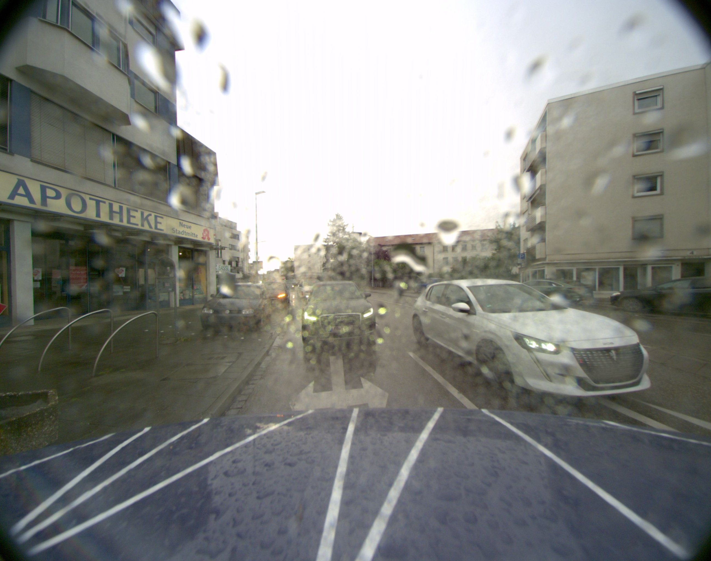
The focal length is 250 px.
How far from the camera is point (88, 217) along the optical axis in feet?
28.0

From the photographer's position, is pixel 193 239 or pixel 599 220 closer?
pixel 193 239

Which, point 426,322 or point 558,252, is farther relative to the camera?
point 558,252

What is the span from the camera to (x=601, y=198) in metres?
17.2

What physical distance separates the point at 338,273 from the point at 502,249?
3298 centimetres

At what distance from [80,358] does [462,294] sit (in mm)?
7578

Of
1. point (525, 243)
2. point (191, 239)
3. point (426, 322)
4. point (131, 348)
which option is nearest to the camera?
point (426, 322)

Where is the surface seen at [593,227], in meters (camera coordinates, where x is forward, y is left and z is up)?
(17.36, -16.47, 3.87)

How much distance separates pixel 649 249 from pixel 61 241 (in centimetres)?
3068

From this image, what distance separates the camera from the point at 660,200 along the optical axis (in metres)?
16.1

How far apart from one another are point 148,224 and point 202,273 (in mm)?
4167

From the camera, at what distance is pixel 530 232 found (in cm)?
2342

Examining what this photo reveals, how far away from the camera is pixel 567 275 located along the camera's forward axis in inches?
996

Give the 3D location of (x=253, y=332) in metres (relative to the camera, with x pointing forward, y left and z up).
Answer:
(8.17, 3.40, -1.60)

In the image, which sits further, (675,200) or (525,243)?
(525,243)

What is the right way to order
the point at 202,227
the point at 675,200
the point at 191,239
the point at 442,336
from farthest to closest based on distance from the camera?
the point at 675,200 > the point at 202,227 > the point at 191,239 > the point at 442,336

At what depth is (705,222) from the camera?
15.3 metres

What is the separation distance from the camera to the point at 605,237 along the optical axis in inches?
676

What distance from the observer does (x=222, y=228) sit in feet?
192

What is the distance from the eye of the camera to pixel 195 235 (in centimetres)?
1313

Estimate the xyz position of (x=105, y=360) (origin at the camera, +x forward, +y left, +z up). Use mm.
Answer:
(4840, 4868, -1499)

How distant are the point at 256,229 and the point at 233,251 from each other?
48.1 metres

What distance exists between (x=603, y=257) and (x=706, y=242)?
487 cm
